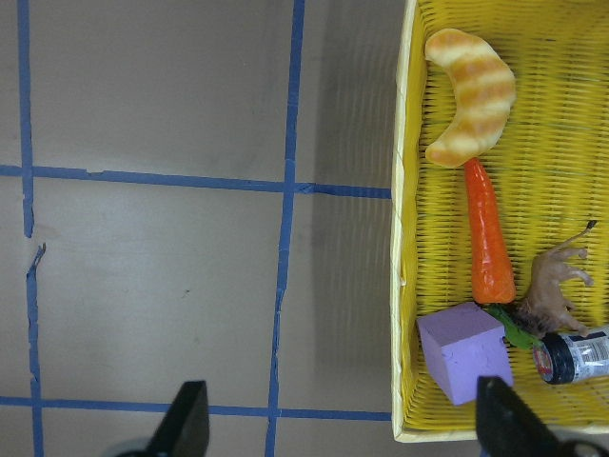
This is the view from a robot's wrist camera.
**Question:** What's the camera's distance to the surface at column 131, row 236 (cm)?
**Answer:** Depth: 41.9 cm.

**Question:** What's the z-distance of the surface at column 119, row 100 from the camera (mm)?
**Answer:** Roughly 396 mm.

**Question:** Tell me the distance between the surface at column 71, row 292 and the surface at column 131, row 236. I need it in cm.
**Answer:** 8.3 cm

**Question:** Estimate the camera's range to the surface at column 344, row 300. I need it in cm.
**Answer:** Estimated at 43.7 cm.

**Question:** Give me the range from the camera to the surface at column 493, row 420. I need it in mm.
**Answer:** About 132 mm from the camera.

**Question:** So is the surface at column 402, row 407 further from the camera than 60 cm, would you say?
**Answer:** No

